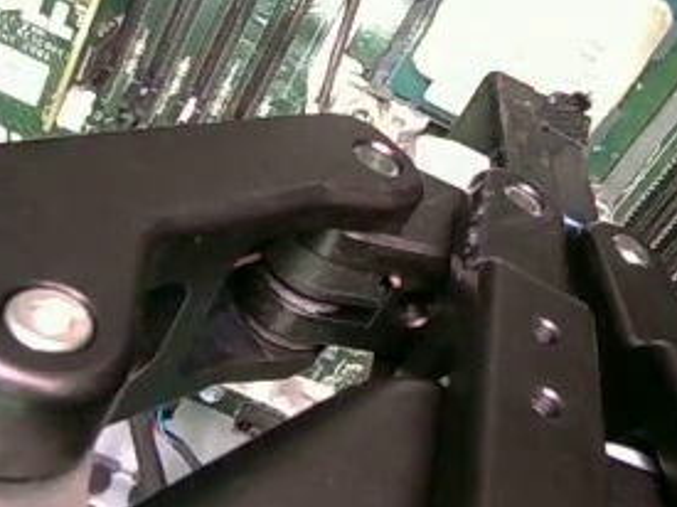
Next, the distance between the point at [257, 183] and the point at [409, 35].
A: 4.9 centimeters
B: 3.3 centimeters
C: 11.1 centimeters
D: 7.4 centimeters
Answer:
C
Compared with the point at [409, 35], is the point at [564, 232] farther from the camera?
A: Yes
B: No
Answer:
B
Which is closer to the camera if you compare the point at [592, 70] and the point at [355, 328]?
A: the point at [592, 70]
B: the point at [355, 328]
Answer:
B
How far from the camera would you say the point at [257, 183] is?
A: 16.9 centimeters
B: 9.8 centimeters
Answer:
B
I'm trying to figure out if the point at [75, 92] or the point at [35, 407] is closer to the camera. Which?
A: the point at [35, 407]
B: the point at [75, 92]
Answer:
A
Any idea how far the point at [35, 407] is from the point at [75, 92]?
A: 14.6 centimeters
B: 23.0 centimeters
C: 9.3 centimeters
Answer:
A
